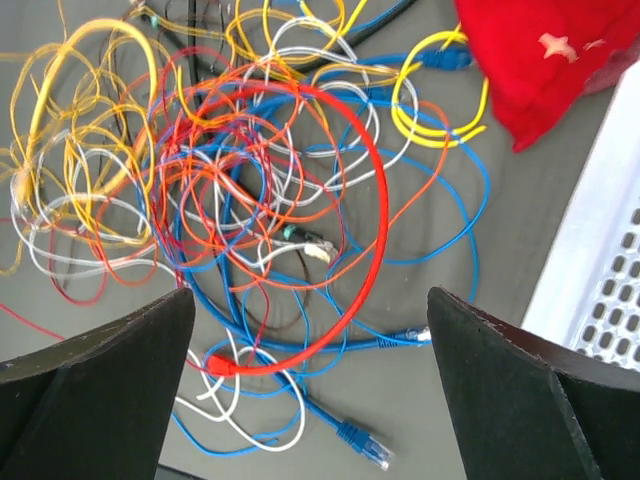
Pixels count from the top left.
The distance between the camera and the point at 241,202 comes out to 31.5 cm.
Along the camera's viewing axis, the point at 441,62 is 27.7 cm out.
The point at 88,108 lies at roughly 37.3 cm from the camera.
Ranking the point at 276,187 and the point at 431,312 by depth, the farther comes out as the point at 276,187.
The point at 218,364 has a depth from the camera of 31.1 cm.
Measured in 3D, the distance from the point at 88,108 to the point at 276,187 is 21.5 cm.
